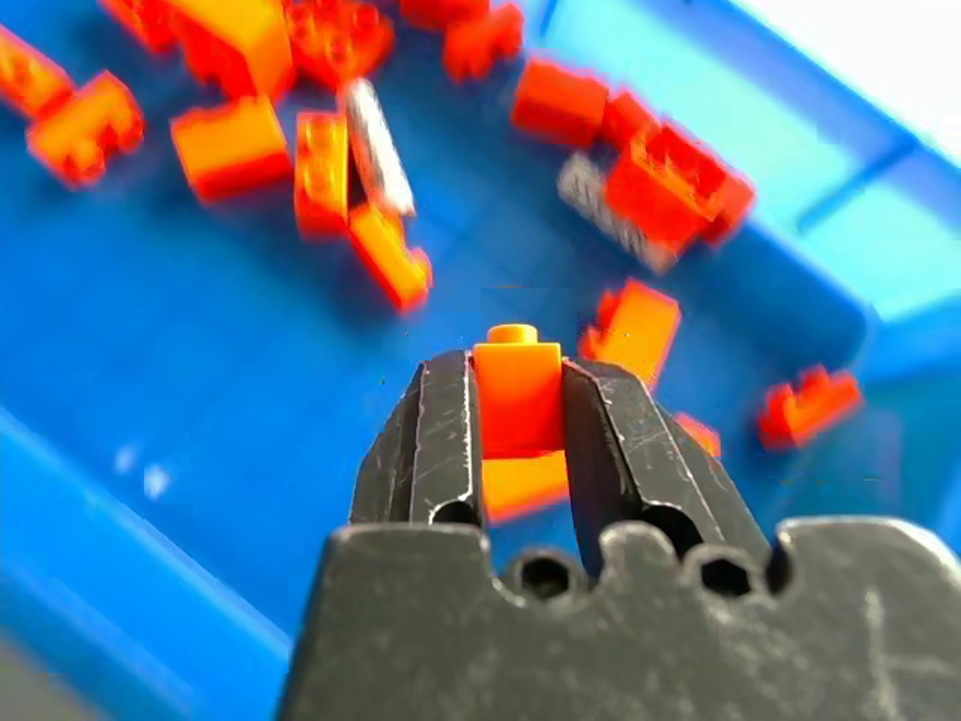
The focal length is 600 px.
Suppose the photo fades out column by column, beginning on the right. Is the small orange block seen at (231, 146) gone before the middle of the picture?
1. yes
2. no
2. no
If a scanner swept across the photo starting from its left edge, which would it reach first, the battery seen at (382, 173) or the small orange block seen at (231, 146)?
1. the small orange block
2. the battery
1. the small orange block
